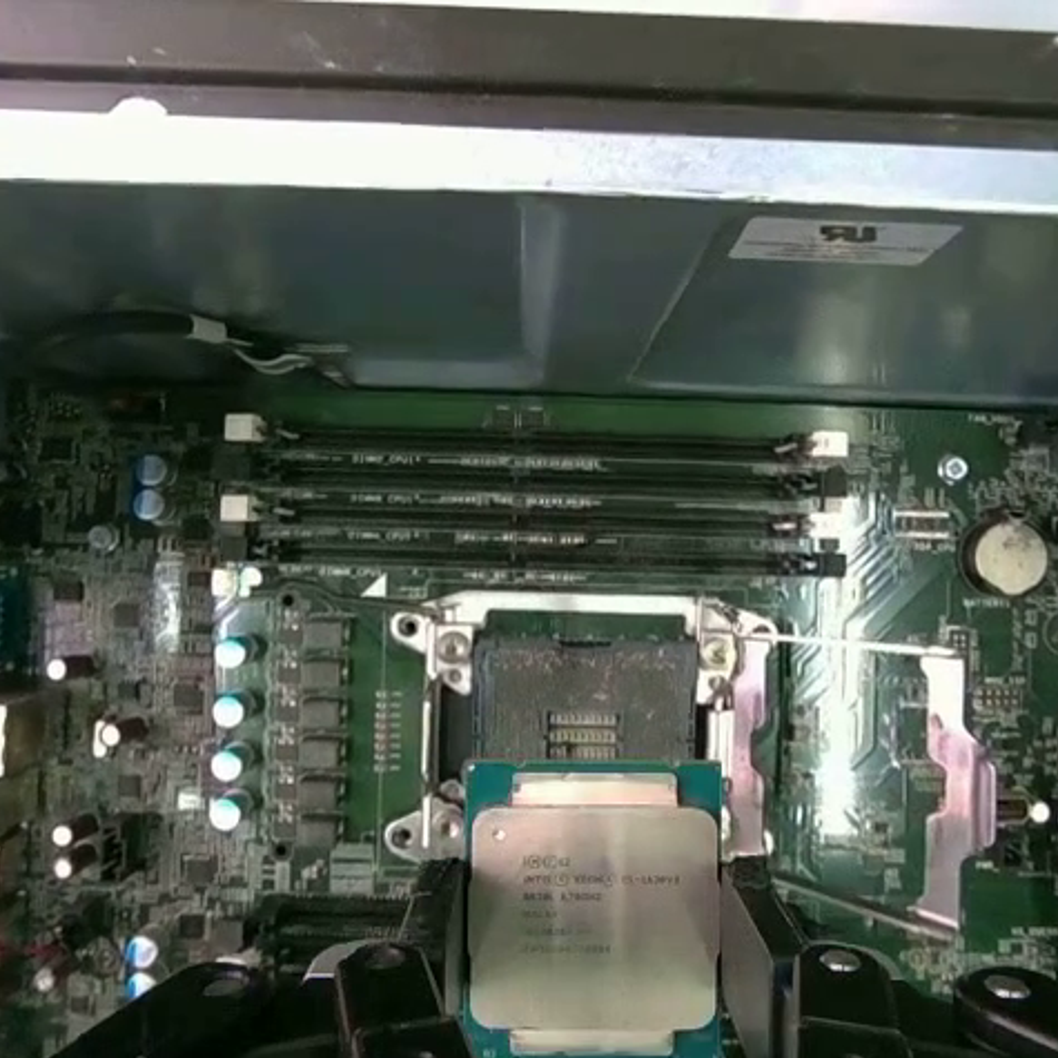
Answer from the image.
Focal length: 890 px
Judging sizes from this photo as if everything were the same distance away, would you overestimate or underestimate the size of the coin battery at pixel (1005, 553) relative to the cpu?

underestimate

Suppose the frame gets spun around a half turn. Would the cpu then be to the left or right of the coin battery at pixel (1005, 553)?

right

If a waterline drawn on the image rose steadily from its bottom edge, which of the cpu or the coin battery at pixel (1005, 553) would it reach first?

the cpu

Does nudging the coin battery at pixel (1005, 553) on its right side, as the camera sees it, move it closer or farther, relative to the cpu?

closer

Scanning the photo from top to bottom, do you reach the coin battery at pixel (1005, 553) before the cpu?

yes

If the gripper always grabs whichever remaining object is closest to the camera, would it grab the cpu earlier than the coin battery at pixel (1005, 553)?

yes

